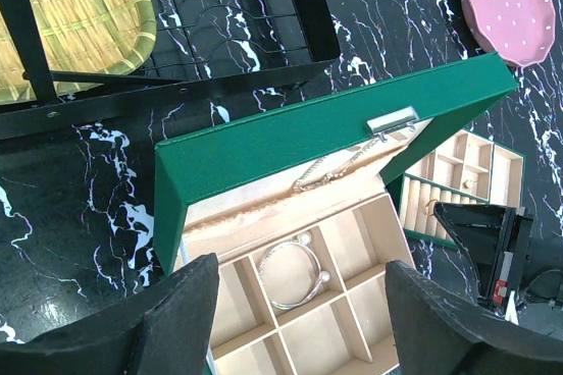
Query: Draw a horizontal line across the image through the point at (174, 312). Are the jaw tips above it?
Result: Yes.
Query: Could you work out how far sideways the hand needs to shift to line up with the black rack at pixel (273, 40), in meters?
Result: Left 0.038 meters.
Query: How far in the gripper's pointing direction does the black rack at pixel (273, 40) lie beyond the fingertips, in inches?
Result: Roughly 13.4 inches.
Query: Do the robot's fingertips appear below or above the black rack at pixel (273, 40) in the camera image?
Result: Below.
